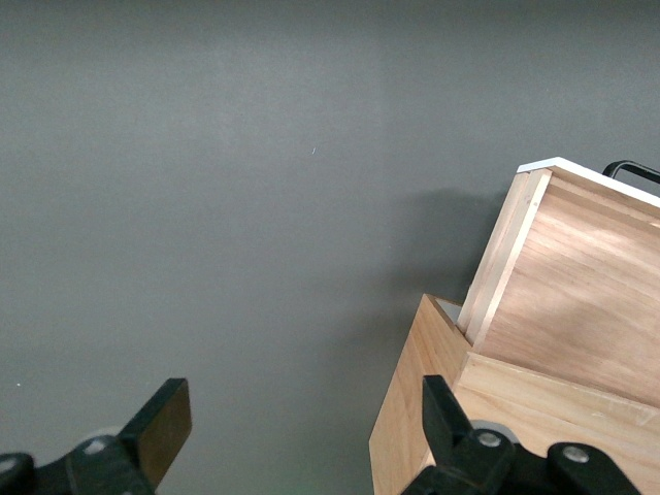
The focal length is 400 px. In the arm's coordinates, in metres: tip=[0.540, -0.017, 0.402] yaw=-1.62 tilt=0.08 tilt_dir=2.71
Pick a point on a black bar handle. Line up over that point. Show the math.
Black bar handle: at (629, 165)
Spot straight below the gripper: (334, 249)
Gap right in the picture ≈ 0.315 m
Gap up in the picture ≈ 0.104 m
Picture right, in the arm's axes = (cos(yaw), sin(yaw)) = (cos(-1.62), sin(-1.62)) = (-0.049, -0.999)
Picture up, in the arm's axes = (-sin(yaw), cos(yaw)) = (0.999, -0.049)
Move = gap right · picture right + gap up · picture up = 0.315 · (-0.049, -0.999) + 0.104 · (0.999, -0.049) = (0.088, -0.320) m
Goal = tip + move = (0.540, -0.017) + (0.088, -0.320) = (0.628, -0.337) m
Length of the move = √(0.088² + (-0.320)²) = 0.332 m
Lined up before moving (within 0.02 m)? 0.332 ≥ 0.02, so no
